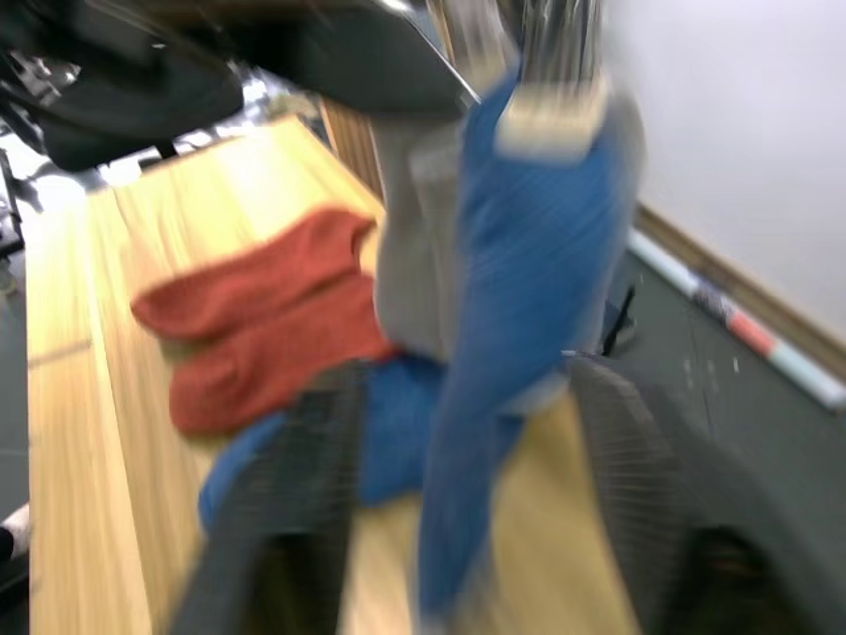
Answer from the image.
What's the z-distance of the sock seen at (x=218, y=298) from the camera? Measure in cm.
around 38.2 cm
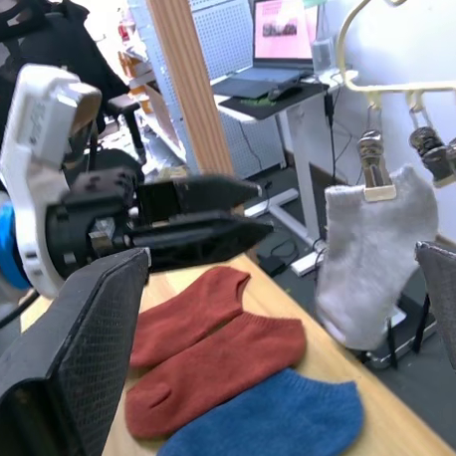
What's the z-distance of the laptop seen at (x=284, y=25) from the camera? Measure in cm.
around 134.5 cm
